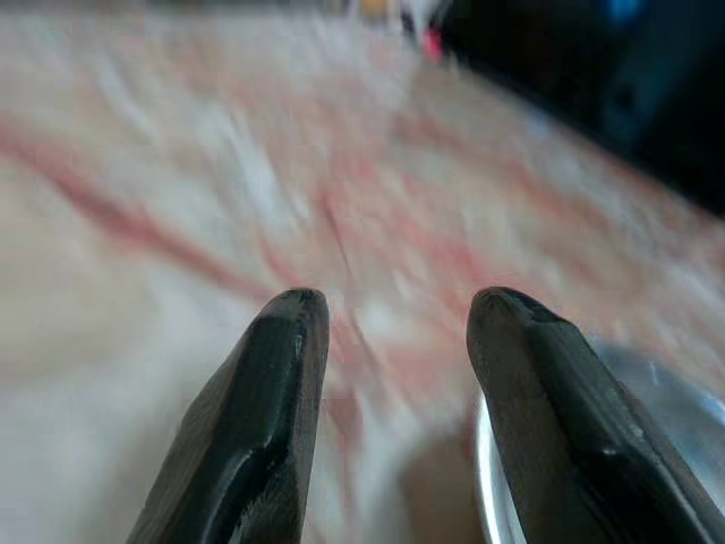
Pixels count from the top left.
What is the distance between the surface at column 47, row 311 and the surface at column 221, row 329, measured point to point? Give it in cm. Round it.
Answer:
6
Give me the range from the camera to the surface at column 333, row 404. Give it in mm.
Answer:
178
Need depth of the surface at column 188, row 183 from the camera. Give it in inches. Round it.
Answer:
10
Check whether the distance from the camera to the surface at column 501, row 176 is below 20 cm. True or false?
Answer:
false
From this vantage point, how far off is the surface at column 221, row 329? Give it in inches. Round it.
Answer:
7
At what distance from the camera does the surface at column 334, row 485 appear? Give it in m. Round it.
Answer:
0.15
